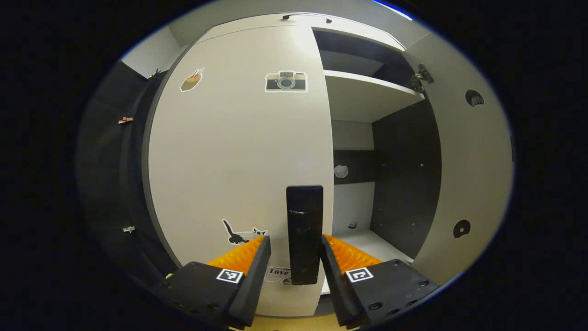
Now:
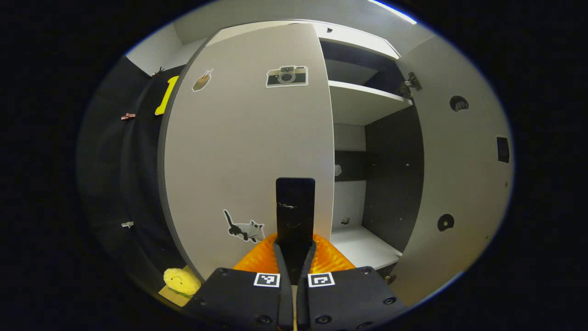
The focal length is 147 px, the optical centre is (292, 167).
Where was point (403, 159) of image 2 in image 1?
[416, 159]
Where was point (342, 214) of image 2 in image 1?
[349, 218]
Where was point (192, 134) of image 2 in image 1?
[173, 138]
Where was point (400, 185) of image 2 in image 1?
[413, 187]
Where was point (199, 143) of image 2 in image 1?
[180, 149]
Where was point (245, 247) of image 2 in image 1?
hidden
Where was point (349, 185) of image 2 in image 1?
[356, 188]
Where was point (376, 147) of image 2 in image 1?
[385, 146]
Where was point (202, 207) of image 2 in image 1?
[190, 223]
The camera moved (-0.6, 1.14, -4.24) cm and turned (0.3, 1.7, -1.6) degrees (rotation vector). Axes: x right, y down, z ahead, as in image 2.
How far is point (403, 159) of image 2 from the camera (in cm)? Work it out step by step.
Match in image 1: (416, 159)
Lens distortion: too large to triangulate
Estimated depth ≈ 30.6 cm
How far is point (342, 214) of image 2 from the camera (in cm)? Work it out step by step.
Match in image 1: (349, 218)
Lens distortion: too large to triangulate
Estimated depth ≈ 51.1 cm
